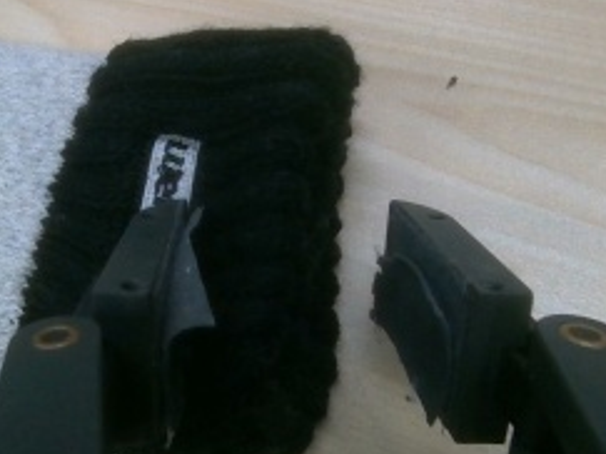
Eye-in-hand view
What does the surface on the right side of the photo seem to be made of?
Light wood or wood-effect material

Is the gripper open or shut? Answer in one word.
Open

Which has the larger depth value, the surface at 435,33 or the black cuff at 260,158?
The surface at 435,33

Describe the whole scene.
A black ribbed knit item with a small pale label lies on a light wood-grain surface, with a grey textured material at the left. Two dark gripper fingers reach in from the bottom of the view, one over the knit item and the other over the bare surface. The finger pads look worn and are peeling.

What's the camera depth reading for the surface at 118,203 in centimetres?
11.4 centimetres

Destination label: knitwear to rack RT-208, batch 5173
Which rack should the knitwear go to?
RT-208

